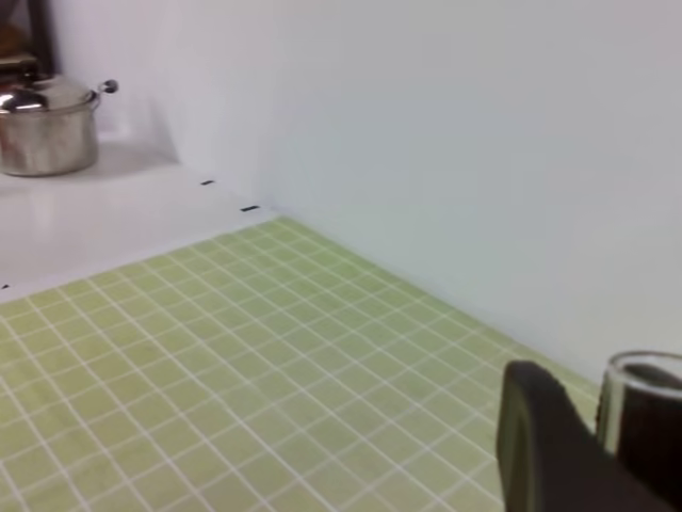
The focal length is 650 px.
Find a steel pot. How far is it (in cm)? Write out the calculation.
Pixel: (48, 136)
Edges: (59, 76), (59, 174)
Size in pixels = 174 - 76 = 98 px
Real size ≈ 19.6 cm
Distance from the camera = focal length × real size / size in pixels = 650 × 19.6 / 98 = 130.0 cm
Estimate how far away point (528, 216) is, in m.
0.72
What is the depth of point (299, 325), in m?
0.80
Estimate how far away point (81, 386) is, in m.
0.68
